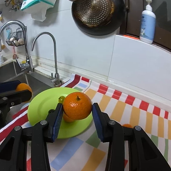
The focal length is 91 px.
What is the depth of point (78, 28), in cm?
35.8
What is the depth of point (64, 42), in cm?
43.7
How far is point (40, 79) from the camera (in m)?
0.499
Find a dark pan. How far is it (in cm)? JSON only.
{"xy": [98, 12], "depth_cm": 24.3}
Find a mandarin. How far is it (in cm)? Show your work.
Position in the image: (77, 106)
Opposite edges: (63, 107), (92, 104)
Apparent size = sqrt((92 - 63)^2 + (107 - 104)^2) = 29 px
Actual size ≈ 3.8 cm
Depth = focal length * actual size / apparent size = 91 * 3.8 / 29 = 11.9 cm
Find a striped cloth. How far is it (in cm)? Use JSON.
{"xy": [134, 112], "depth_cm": 28.8}
